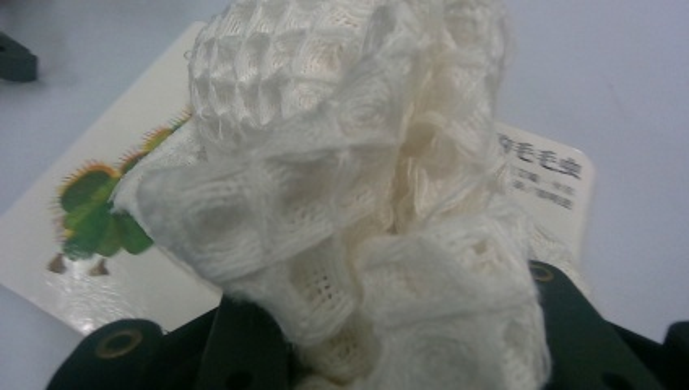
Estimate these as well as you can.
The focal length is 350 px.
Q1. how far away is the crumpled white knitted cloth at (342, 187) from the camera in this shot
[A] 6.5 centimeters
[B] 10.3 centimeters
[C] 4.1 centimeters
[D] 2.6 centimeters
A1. A

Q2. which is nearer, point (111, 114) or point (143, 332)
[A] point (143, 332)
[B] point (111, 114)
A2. A

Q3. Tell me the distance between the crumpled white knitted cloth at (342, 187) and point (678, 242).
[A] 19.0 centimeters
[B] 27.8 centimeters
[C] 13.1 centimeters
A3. C

